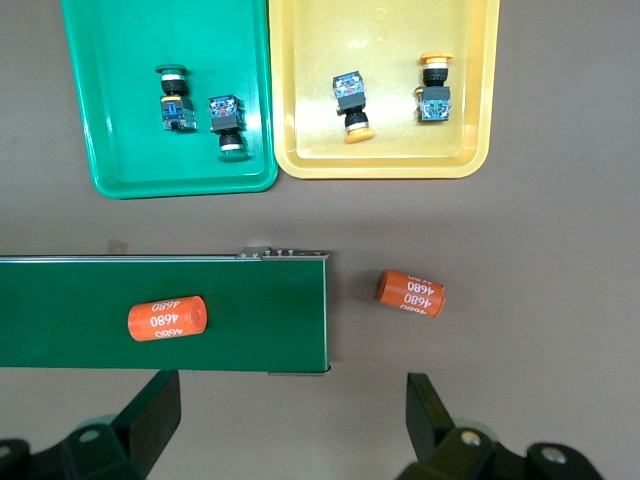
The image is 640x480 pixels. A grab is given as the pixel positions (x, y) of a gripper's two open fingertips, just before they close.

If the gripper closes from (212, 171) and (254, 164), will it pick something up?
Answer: No

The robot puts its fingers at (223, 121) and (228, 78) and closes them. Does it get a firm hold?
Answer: No

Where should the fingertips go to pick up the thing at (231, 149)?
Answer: [[208, 129], [251, 127]]

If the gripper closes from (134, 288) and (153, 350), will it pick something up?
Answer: Yes

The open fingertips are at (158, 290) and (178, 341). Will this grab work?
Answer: Yes

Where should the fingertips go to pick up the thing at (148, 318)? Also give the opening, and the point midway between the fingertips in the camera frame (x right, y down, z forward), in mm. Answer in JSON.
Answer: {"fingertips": [[164, 291], [175, 339]], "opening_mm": 65, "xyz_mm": [-195, 95, 491]}

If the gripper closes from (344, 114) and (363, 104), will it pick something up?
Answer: No

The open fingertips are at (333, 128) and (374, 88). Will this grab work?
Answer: Yes

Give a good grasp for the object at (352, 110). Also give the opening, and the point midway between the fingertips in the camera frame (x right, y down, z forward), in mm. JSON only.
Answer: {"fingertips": [[331, 115], [373, 104]], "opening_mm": 55, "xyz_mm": [38, -168, 492]}

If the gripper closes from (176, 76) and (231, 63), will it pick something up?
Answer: No

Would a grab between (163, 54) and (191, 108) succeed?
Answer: No

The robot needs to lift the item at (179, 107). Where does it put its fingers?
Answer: [[157, 106], [203, 100]]

